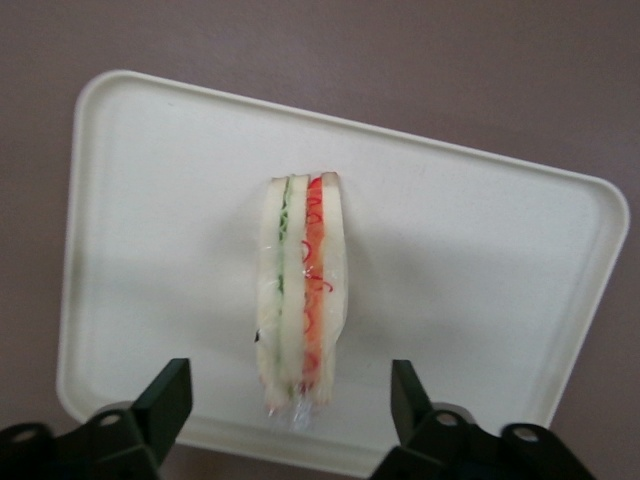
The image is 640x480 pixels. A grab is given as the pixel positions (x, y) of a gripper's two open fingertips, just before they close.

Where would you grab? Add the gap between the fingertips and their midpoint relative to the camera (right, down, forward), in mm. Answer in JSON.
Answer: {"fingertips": [[237, 318], [367, 299]], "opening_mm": 74, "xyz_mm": [-12, 36, 219]}

